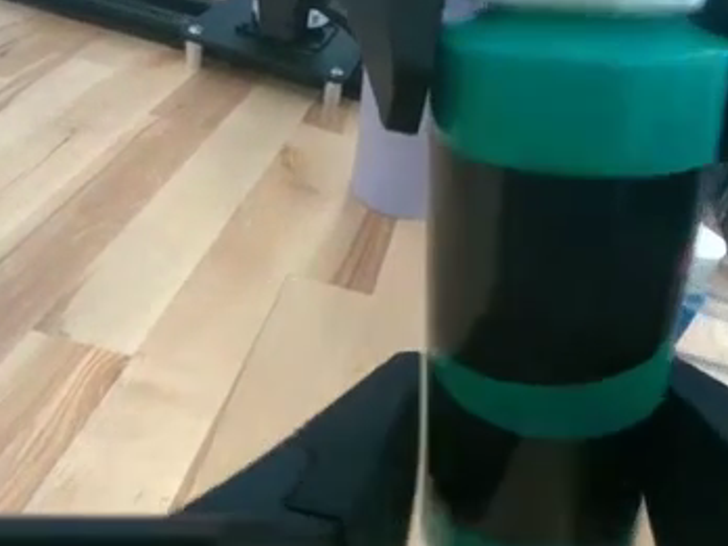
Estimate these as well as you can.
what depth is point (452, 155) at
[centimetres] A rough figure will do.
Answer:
8 centimetres
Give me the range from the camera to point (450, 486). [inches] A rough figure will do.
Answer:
4 inches
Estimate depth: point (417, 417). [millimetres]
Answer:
88 millimetres
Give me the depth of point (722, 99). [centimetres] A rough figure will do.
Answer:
7 centimetres
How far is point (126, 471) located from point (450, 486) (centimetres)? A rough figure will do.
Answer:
20 centimetres
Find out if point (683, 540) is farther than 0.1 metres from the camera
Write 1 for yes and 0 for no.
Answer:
0
